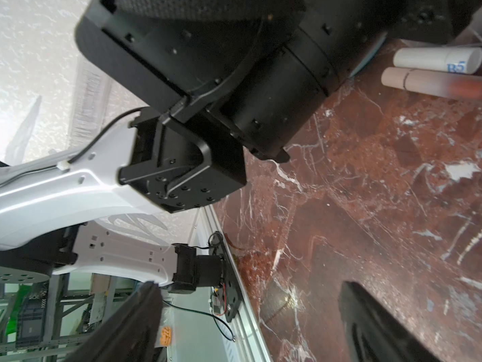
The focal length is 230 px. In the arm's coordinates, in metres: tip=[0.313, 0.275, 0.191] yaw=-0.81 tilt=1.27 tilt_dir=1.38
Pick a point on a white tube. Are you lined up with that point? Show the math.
White tube: pixel (460, 60)
Going straight down, the gripper lands at: (461, 284)
Offset right in the picture ≈ 0.055 m
Offset up in the picture ≈ 0.155 m
Picture right, in the arm's axes = (cos(yaw), sin(yaw)) = (cos(-0.81), sin(-0.81)) = (0.689, -0.724)
Picture up, in the arm's axes = (-sin(yaw), cos(yaw)) = (0.724, 0.689)
Move = offset right * picture right + offset up * picture up = 0.055 * (0.689, -0.724) + 0.155 * (0.724, 0.689) = (0.150, 0.067) m
New position = tip + move = (0.313, 0.275) + (0.150, 0.067) = (0.463, 0.342) m
Length of the move = sqrt(0.150^2 + 0.067^2) = 0.164 m
Lined up (within 0.02 m)? 0.164 >= 0.02, so no
